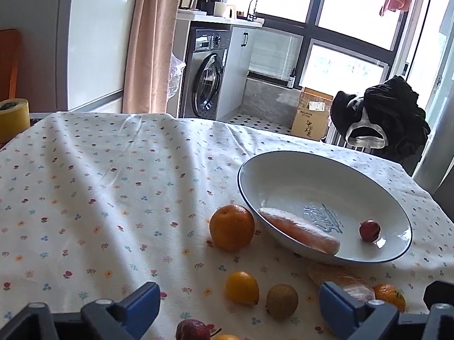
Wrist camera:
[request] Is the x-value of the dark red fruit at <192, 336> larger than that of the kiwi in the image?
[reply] no
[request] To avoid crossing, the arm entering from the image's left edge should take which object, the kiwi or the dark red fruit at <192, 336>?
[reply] the dark red fruit
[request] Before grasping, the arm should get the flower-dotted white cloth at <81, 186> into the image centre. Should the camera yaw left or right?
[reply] left
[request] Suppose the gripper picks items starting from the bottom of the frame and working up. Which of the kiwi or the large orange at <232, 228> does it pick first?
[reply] the kiwi
